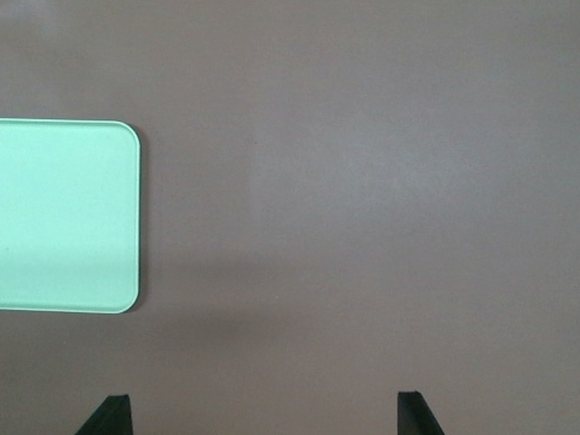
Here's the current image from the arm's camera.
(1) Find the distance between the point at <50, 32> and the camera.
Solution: 0.632 m
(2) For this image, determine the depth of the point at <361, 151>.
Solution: 0.622 m
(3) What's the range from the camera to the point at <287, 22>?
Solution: 0.622 m
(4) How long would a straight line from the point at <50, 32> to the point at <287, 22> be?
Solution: 0.326 m
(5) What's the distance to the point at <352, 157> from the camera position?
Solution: 0.623 m
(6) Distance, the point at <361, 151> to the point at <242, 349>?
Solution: 0.322 m
